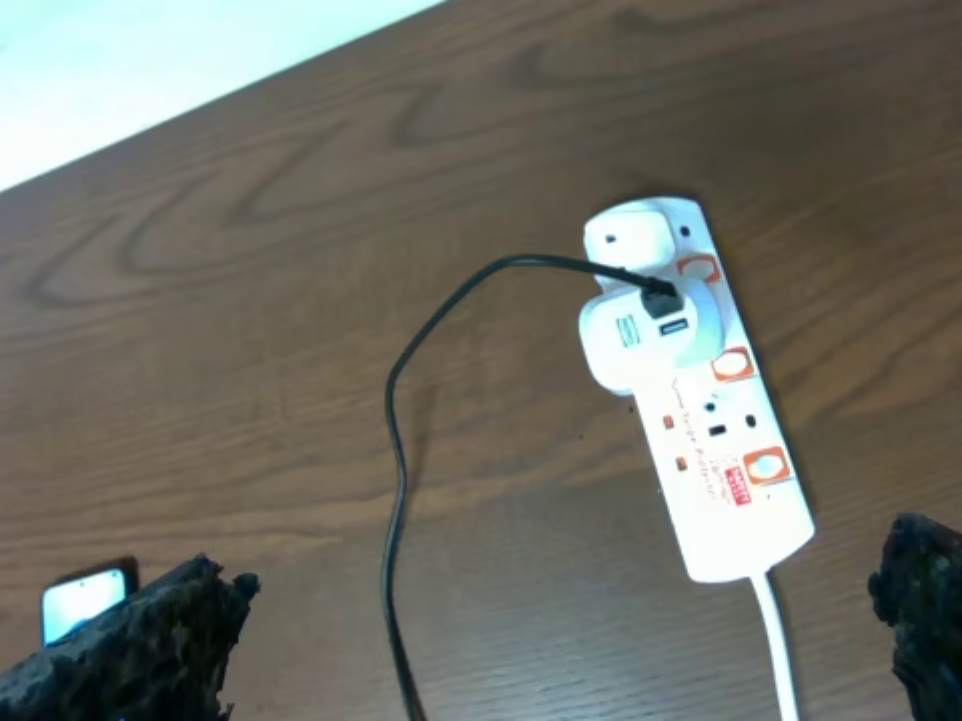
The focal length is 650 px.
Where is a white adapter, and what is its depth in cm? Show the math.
Location: (676, 359)
Opposite edges: (660, 478), (783, 433)
Size in pixels = √((783 - 660)² + (478 - 433)²) = 131 px
Real size ≈ 6.6 cm
Distance from the camera = focal length × real size / size in pixels = 650 × 6.6 / 131 = 32.7 cm
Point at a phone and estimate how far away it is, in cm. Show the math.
Location: (87, 591)
Opposite edges: (43, 620), (133, 563)
Size in pixels = √((133 - 43)² + (620 - 563)²) = 107 px
Real size ≈ 7.4 cm
Distance from the camera = focal length × real size / size in pixels = 650 × 7.4 / 107 = 45.0 cm
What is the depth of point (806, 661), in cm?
32.3
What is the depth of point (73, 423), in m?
0.481
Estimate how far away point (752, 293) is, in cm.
36.9
